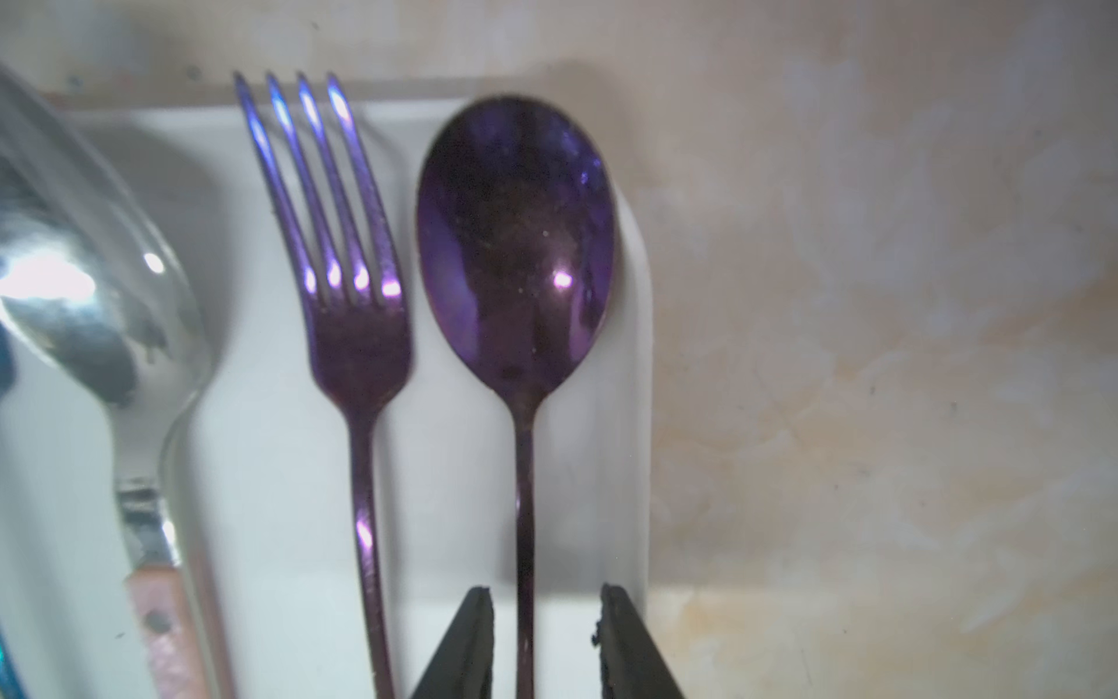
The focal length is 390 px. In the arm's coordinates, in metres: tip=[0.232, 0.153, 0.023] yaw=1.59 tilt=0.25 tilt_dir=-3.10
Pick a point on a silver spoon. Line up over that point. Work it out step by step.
Silver spoon: pixel (90, 303)
Going straight down, the gripper lands at: (573, 562)
Offset right in the picture: about -0.094 m
Offset up in the picture: about 0.063 m
Picture right, in the arm's axes = (cos(yaw), sin(yaw)) = (cos(1.59), sin(1.59)) = (-0.019, 1.000)
Picture up, in the arm's axes = (-sin(yaw), cos(yaw)) = (-1.000, -0.019)
Move = offset right * picture right + offset up * picture up = -0.094 * (-0.019, 1.000) + 0.063 * (-1.000, -0.019) = (-0.061, -0.095) m
New position = tip + move = (0.232, 0.153) + (-0.061, -0.095) = (0.171, 0.058) m
Length of the move = sqrt((-0.061)^2 + (-0.095)^2) = 0.113 m
Lined up to begin with (within 0.02 m)? 0.113 >= 0.02, so no
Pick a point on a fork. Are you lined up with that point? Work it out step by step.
Fork: pixel (356, 338)
Going straight down, the gripper lands at: (573, 562)
Offset right in the picture: about -0.047 m
Offset up in the picture: about 0.055 m
Picture right, in the arm's axes = (cos(yaw), sin(yaw)) = (cos(1.59), sin(1.59)) = (-0.019, 1.000)
Picture up, in the arm's axes = (-sin(yaw), cos(yaw)) = (-1.000, -0.019)
Move = offset right * picture right + offset up * picture up = -0.047 * (-0.019, 1.000) + 0.055 * (-1.000, -0.019) = (-0.054, -0.048) m
New position = tip + move = (0.232, 0.153) + (-0.054, -0.048) = (0.178, 0.105) m
Length of the move = sqrt((-0.054)^2 + (-0.048)^2) = 0.072 m
Lined up (within 0.02 m)? 0.072 >= 0.02, so no
